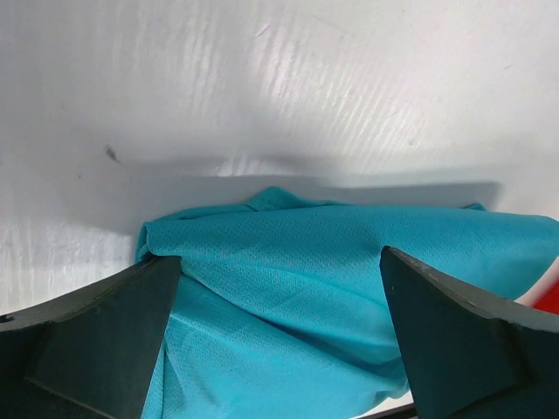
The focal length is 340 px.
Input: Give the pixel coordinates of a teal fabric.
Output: [332, 262]
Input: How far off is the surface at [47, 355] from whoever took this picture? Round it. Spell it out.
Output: Seven centimetres.
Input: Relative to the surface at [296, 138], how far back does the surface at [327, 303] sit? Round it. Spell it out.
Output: Three centimetres.
